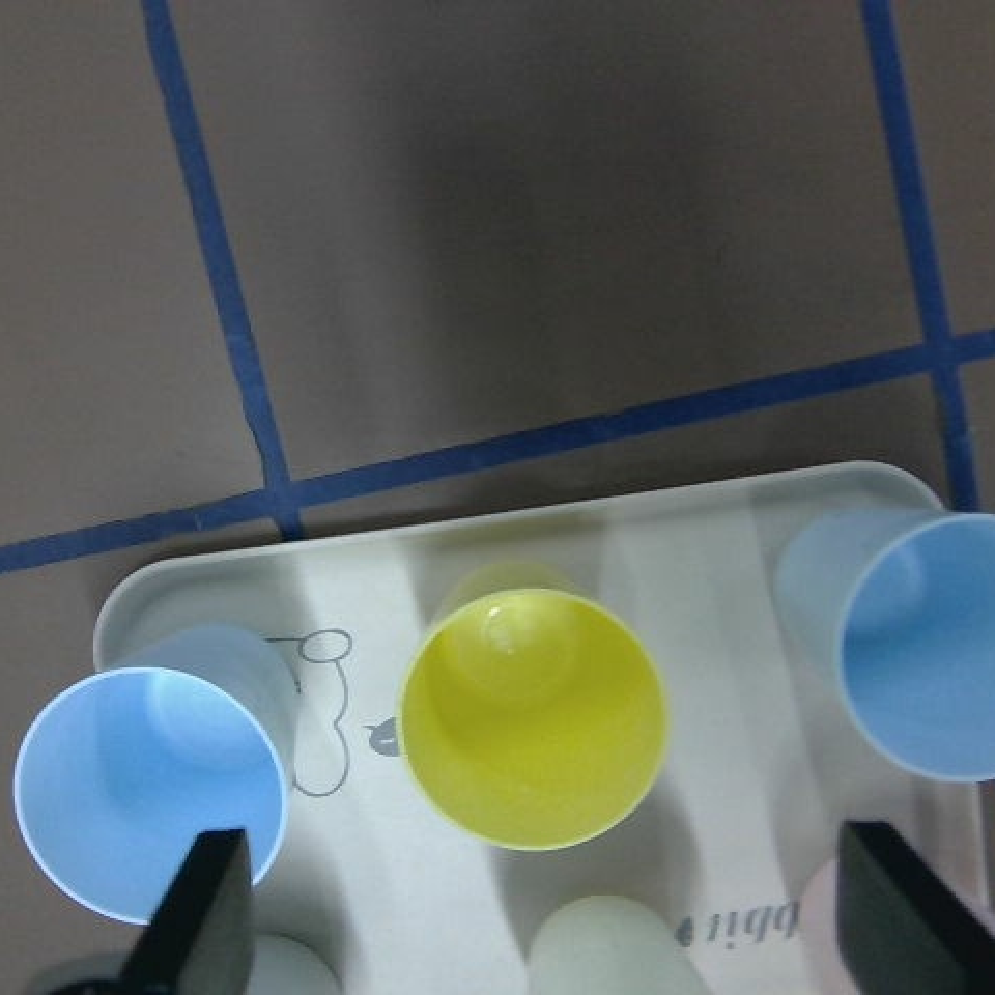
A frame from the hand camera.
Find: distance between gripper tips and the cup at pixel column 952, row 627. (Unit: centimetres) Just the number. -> 21.2
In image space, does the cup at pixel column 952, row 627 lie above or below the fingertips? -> Above
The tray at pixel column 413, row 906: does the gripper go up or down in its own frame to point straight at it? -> down
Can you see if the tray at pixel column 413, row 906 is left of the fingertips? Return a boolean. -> True
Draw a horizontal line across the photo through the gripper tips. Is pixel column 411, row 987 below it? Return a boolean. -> True
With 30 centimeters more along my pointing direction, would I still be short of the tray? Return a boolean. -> False
